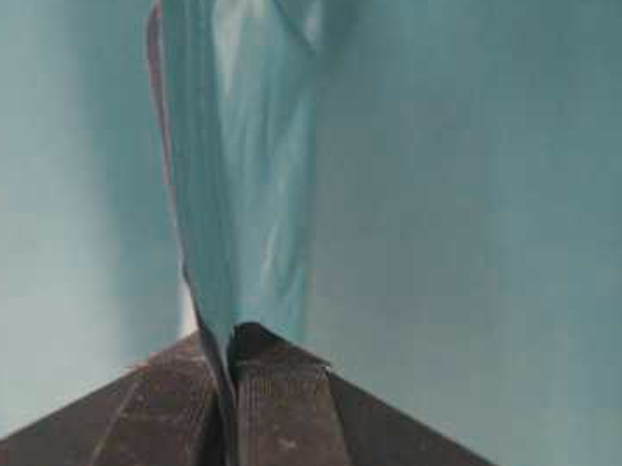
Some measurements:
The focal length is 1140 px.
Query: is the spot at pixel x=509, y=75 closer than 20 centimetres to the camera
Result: no
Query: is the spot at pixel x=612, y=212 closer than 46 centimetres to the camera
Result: yes
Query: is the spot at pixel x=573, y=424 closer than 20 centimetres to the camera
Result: no
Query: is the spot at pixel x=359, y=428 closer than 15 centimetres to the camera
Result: yes
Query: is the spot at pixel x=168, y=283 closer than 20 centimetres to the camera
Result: no
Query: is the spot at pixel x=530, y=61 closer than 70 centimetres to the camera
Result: yes
